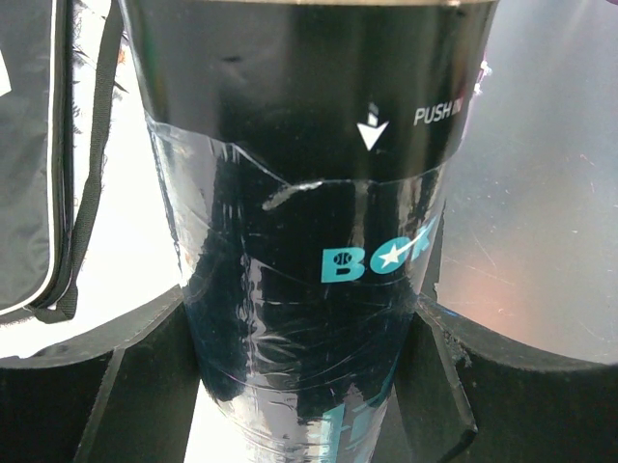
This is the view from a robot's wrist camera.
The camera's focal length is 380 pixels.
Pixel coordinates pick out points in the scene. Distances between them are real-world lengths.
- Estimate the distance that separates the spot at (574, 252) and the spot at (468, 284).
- Looks like 140 millimeters.
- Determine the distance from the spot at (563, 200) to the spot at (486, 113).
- I get 139 millimeters.
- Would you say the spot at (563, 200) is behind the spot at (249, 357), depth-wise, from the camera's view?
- Yes.
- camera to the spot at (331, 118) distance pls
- Around 54 millimeters.
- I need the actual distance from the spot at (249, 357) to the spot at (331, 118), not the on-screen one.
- Around 59 millimeters.
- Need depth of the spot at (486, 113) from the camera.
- About 468 millimeters from the camera.
